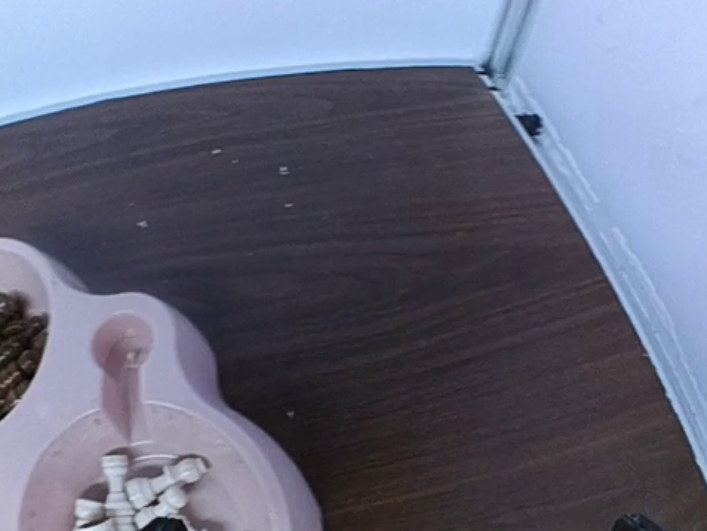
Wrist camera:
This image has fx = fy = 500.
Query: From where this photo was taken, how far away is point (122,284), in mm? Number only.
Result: 309
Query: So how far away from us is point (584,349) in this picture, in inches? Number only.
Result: 12.3
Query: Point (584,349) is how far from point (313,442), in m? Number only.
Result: 0.189
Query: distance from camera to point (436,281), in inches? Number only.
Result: 13.1
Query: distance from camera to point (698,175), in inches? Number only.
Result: 12.3
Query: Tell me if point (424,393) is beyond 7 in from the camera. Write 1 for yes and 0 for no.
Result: 1
